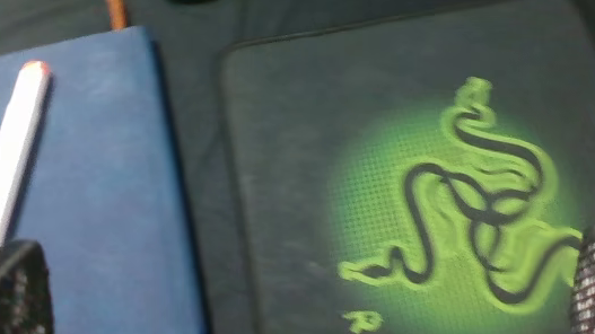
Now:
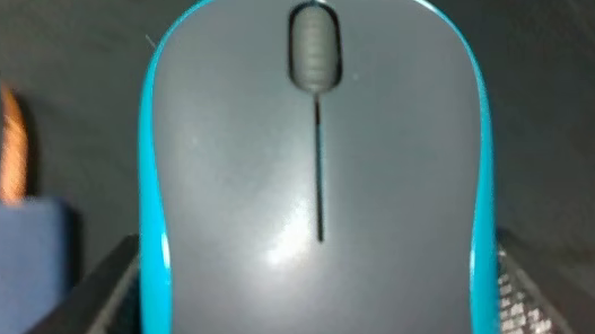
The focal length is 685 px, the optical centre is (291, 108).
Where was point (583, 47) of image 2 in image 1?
out of view
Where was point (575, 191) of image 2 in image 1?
out of view
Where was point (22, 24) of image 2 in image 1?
out of view
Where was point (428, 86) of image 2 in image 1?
out of view
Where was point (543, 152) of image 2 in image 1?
out of view
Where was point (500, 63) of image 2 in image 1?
out of view
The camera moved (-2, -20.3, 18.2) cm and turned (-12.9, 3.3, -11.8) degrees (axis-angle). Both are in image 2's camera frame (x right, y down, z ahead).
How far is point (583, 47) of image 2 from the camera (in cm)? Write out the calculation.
In image 1: out of view, so can't triangulate
Depth by eye ≈ 28.0 cm
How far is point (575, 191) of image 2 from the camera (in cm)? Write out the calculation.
In image 1: out of view, so can't triangulate
Depth by eye ≈ 26.9 cm
